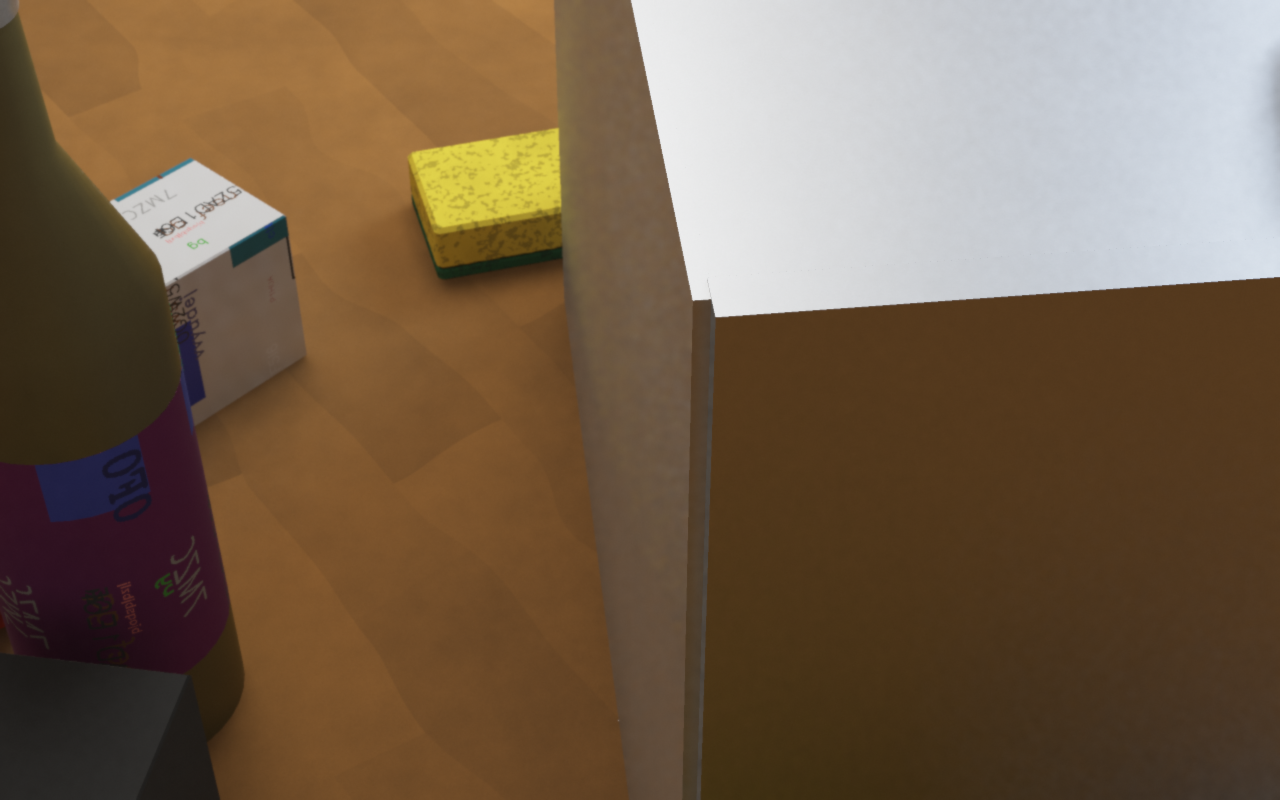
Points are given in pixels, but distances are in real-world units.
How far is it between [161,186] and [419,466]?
0.527 ft

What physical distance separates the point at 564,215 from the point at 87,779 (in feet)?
1.12

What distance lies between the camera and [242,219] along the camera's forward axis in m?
0.81

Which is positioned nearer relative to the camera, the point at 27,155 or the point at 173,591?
the point at 27,155

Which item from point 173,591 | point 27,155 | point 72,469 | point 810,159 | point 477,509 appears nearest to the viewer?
point 810,159

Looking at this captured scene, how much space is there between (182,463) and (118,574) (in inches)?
1.62

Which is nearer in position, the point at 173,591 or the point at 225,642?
the point at 173,591

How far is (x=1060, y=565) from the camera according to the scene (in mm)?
429

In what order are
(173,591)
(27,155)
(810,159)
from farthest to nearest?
(173,591) → (27,155) → (810,159)

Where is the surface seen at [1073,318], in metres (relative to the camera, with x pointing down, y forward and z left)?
(-0.016, 0.381, -0.083)

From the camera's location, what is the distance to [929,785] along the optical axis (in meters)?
0.48

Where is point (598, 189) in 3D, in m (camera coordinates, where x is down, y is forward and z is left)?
(-0.065, 0.615, 0.013)

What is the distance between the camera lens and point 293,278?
2.749 ft

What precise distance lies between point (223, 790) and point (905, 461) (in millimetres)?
375

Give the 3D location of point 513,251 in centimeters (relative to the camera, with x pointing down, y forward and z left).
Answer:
(-6.8, 90.7, 5.8)

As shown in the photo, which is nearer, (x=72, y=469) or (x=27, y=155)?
(x=27, y=155)

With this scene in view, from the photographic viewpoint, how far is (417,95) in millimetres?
1020

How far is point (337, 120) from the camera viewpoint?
100.3 cm

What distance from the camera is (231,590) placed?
30.12 inches

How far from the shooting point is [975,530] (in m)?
0.42

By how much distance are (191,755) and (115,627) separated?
5.7 centimetres

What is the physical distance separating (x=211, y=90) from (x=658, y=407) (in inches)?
24.55

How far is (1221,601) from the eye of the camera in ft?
1.45
